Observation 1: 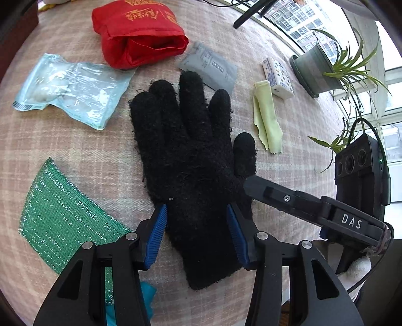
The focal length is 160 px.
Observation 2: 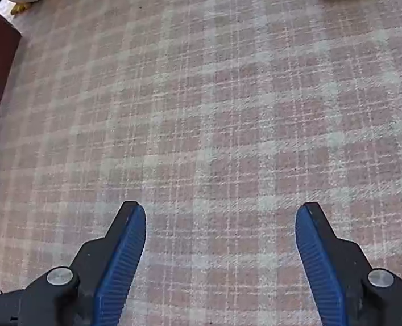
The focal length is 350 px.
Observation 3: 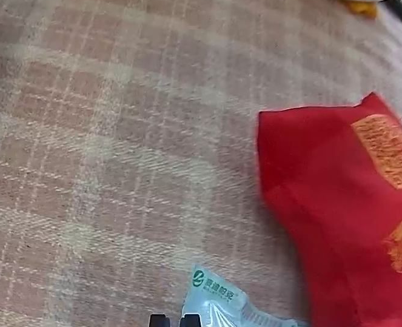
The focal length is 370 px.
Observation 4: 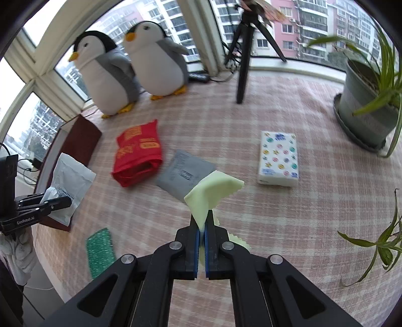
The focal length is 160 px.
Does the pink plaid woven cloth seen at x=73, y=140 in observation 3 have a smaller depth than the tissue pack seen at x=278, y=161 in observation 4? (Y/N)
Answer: Y
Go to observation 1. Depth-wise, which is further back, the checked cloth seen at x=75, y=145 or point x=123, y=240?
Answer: checked cloth seen at x=75, y=145
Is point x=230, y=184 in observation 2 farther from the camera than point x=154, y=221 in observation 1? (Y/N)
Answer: Y
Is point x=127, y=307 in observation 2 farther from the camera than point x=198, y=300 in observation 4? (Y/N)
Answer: Y
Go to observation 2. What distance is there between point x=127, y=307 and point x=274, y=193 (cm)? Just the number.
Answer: 14.3
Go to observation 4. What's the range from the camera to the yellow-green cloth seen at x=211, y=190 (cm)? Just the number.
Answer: 11.7
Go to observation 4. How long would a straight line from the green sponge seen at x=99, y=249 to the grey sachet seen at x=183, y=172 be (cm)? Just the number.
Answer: 21.8
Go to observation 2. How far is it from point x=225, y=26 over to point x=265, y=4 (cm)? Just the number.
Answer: 4.2
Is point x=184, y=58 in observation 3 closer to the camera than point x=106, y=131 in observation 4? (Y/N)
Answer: Y
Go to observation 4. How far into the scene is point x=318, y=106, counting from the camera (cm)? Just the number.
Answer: 22.5
